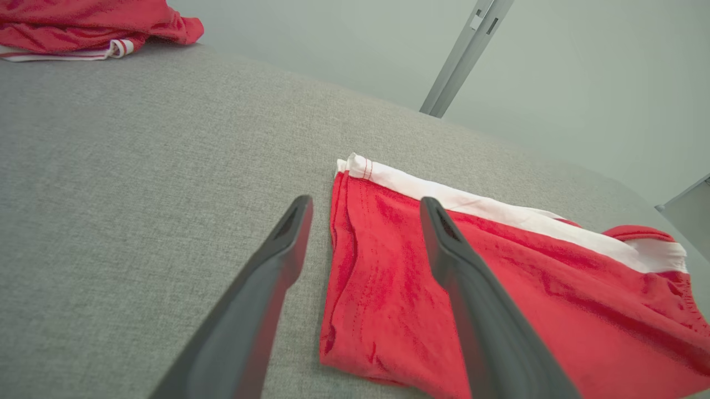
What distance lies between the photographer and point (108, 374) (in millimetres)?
109

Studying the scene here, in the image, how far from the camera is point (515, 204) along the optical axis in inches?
11.49

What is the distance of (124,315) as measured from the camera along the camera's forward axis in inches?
4.88

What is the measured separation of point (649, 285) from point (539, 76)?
0.620 meters

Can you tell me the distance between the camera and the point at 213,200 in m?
0.178

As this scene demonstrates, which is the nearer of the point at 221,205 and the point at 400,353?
the point at 400,353

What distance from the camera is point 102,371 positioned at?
0.110 metres

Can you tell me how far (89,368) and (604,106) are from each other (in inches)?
41.19

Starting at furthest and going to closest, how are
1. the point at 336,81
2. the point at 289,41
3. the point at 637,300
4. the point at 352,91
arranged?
the point at 336,81 → the point at 289,41 → the point at 352,91 → the point at 637,300

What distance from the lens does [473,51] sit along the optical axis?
62.7 cm

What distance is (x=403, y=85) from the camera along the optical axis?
675mm

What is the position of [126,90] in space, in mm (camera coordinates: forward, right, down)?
(226, -196, -87)

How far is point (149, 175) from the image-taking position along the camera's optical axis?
17.6 centimetres

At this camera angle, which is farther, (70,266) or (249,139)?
(249,139)

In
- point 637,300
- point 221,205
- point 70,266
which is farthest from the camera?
point 637,300

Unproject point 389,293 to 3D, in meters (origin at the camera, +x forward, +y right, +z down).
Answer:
(0.158, 0.021, 0.060)

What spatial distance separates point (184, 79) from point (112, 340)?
237mm

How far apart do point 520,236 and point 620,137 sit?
0.895 metres

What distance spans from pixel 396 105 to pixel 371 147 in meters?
0.161

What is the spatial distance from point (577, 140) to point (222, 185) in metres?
0.978

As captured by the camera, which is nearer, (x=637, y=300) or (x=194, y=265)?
(x=194, y=265)

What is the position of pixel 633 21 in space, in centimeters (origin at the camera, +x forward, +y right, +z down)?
(57.2, 63.4, -38.4)

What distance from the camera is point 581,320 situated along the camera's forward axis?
0.583 feet
